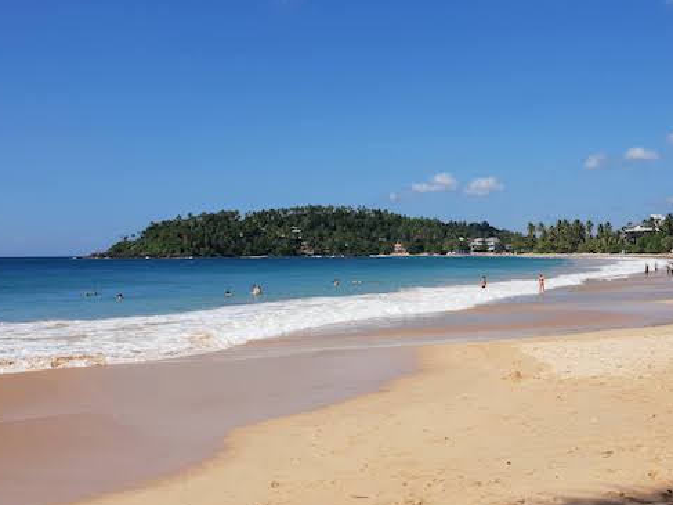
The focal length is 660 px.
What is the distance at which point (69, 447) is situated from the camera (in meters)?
9.77

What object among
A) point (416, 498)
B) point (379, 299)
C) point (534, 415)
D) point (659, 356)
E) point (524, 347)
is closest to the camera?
point (416, 498)

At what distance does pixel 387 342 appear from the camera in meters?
20.0

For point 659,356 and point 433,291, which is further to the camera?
point 433,291

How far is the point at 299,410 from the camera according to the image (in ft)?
37.3

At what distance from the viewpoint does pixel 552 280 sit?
62.0m

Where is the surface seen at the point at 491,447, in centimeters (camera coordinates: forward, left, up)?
(797, -190, -239)

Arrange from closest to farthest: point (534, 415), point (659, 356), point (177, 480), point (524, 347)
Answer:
point (177, 480) → point (534, 415) → point (659, 356) → point (524, 347)

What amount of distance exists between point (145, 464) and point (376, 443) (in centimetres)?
296

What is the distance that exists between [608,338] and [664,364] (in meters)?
5.20

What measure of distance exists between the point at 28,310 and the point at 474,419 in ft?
109

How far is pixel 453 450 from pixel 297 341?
43.6 ft

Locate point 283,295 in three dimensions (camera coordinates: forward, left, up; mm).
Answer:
(48022, 3700, -3102)

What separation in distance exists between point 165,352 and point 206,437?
9.55 metres

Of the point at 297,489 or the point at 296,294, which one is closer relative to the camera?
the point at 297,489

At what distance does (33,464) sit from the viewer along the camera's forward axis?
8.99 meters

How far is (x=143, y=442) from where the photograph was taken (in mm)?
9844

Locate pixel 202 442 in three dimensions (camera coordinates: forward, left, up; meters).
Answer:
(9.64, 1.89, -2.70)

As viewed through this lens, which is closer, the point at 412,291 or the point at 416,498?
the point at 416,498

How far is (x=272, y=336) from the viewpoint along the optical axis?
22.4m

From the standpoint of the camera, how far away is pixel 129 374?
15547mm

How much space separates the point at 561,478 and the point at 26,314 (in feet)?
108

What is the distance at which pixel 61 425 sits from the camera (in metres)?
11.1
